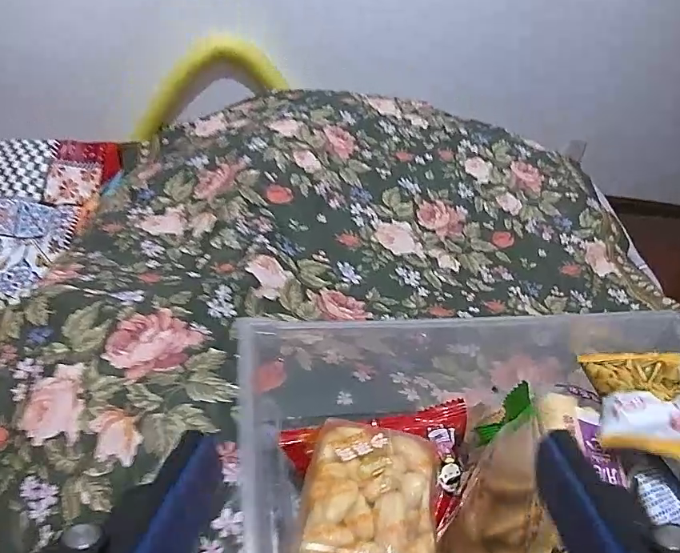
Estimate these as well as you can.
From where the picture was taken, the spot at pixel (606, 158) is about 1757 millimeters away.
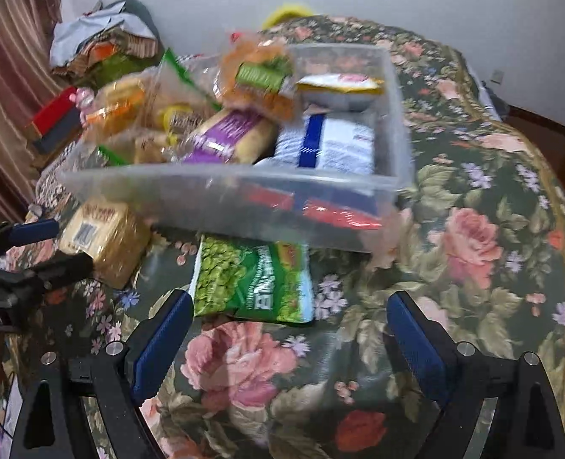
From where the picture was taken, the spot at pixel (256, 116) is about 166 millimeters away.
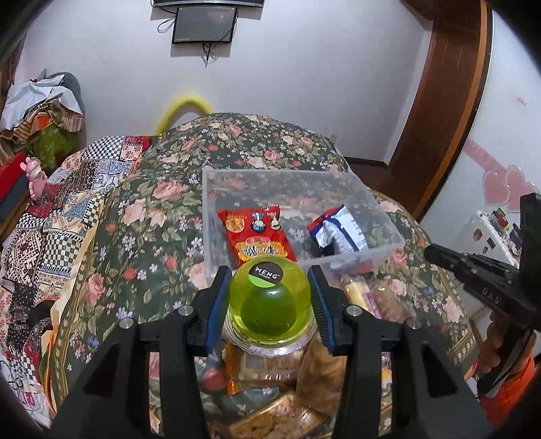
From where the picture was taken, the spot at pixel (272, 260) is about 111 millimeters away.
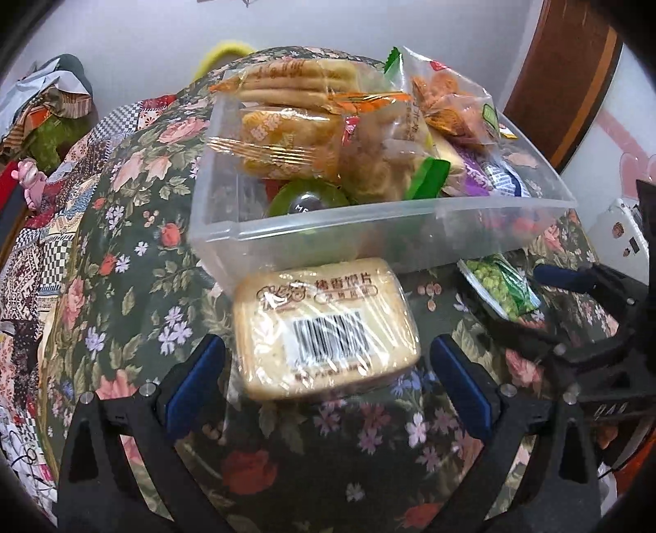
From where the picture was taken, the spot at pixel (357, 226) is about 86 millimeters away.
